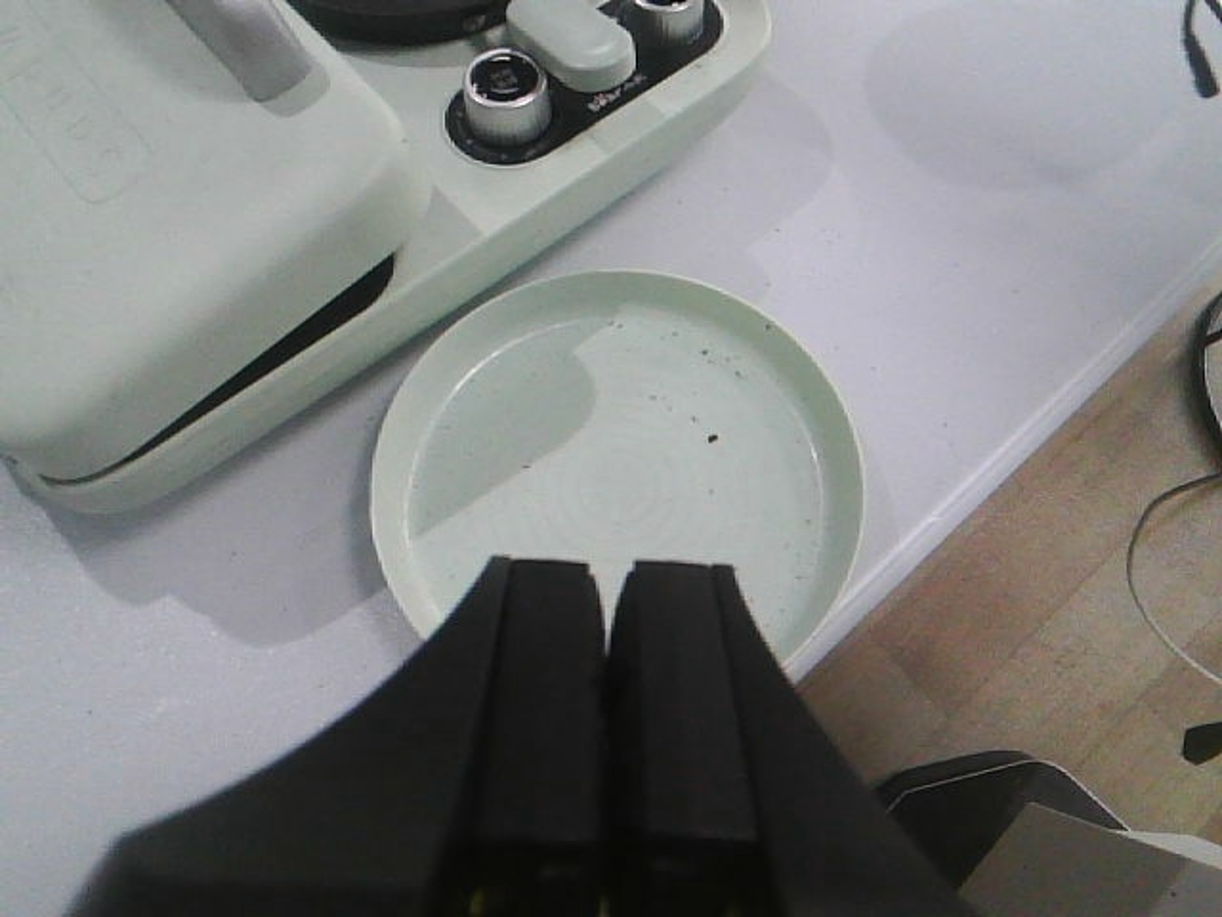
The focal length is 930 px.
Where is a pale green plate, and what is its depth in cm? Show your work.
Position in the image: (613, 419)
Edge pixels: (378, 443), (862, 476)
Size in the image = √((862 − 378)² + (476 − 443)²) = 485 px
Actual size ≈ 18.5 cm
Distance from the camera = focal length × actual size / size in the image = 930 × 18.5 / 485 = 35.5 cm
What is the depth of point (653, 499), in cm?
36.5
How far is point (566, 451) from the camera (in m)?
0.37
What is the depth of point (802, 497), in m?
0.36
